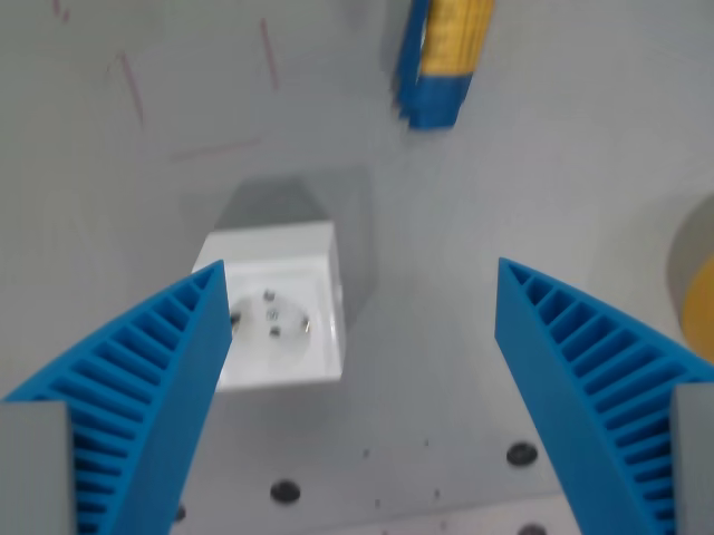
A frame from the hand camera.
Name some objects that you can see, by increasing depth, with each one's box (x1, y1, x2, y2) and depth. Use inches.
blue and yellow object: [395, 0, 493, 129]; 10.7 in
white box: [194, 184, 345, 390]; 12.2 in

